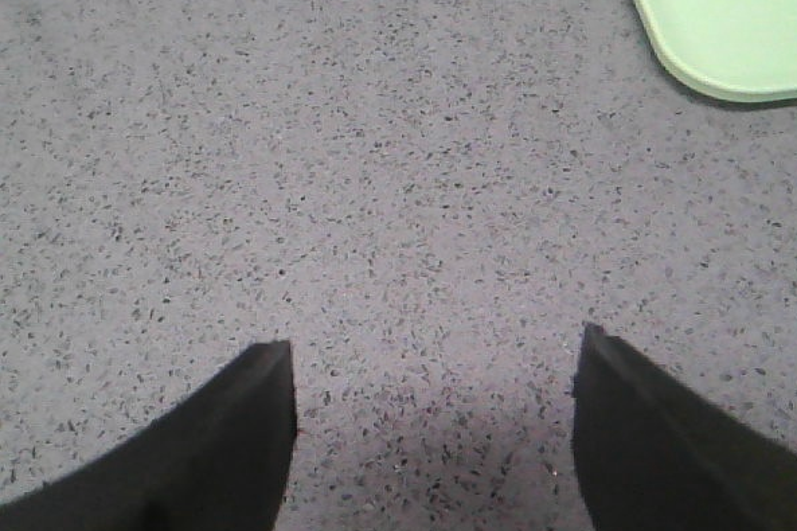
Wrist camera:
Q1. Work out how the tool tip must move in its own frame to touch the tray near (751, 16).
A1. 14.8 cm right, 5.7 cm up, 21.6 cm forward

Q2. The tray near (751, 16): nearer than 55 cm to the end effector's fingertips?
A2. yes

